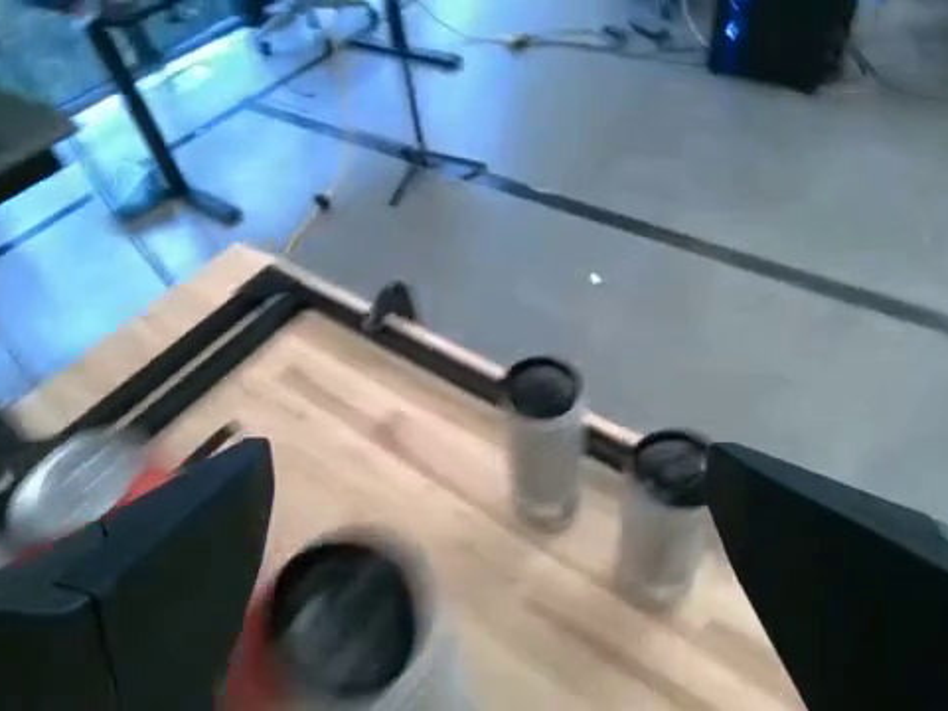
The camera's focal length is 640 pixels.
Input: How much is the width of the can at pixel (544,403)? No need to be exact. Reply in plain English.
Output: Something like 53 millimeters.
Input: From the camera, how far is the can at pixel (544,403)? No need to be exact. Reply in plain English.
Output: Roughly 422 millimeters from the viewpoint.
